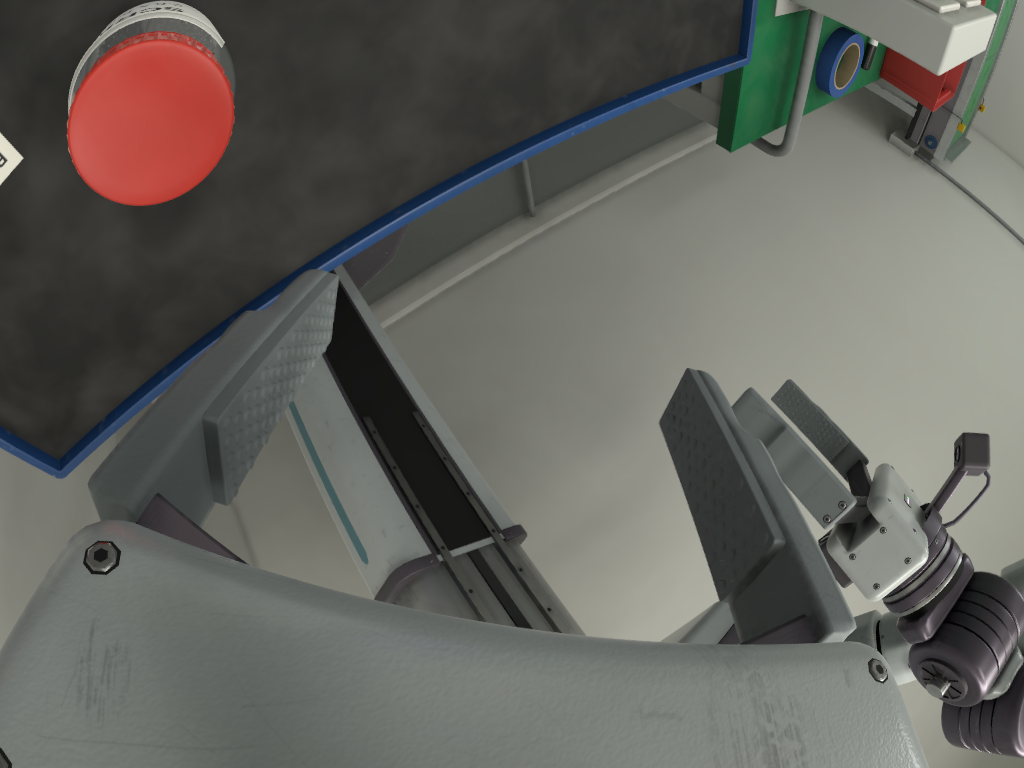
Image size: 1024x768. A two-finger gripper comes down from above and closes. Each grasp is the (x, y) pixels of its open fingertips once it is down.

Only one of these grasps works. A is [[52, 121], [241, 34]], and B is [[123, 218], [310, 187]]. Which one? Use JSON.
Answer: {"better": "A", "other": "slips"}

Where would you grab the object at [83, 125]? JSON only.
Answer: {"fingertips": [[51, 111], [252, 95]]}

